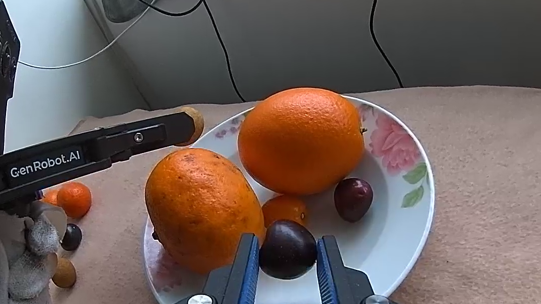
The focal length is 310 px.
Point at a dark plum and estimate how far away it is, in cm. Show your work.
Position in the image: (289, 246)
Edges: (279, 278), (298, 223)
Span in the image = sqrt((298 - 279)^2 + (278 - 223)^2) = 58 px
True span: about 2.2 cm
Depth = focal length * true span / span in the image = 310 * 2.2 / 58 = 11.8 cm
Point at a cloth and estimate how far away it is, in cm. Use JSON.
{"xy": [518, 237], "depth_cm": 13.3}
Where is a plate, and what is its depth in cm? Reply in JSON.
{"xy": [384, 244], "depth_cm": 14.3}
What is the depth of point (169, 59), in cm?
48.6
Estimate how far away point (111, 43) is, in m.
0.507
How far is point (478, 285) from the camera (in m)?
0.126
